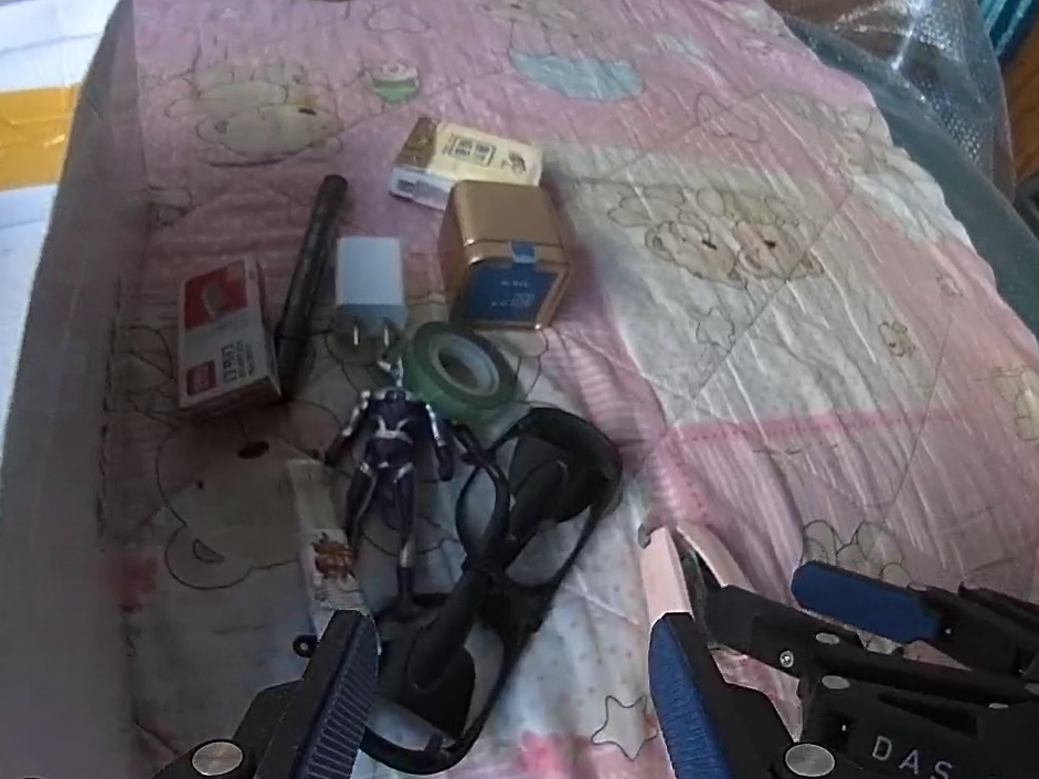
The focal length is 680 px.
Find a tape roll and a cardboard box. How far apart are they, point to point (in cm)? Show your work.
Tape roll: pixel (457, 369), depth ≈ 27.8 cm
Cardboard box: pixel (224, 338), depth ≈ 24.6 cm
Gap across the image ≈ 9.0 cm
Depth gap = 27.8 - 24.6 = 3.2 cm
Straight-line distance = sqrt(gap across the image^2 + depth gap^2) = sqrt(9.0^2 + 3.2^2) = 9.6 cm
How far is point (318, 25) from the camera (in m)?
0.414
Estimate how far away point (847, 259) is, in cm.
43.4
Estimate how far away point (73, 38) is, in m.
0.182
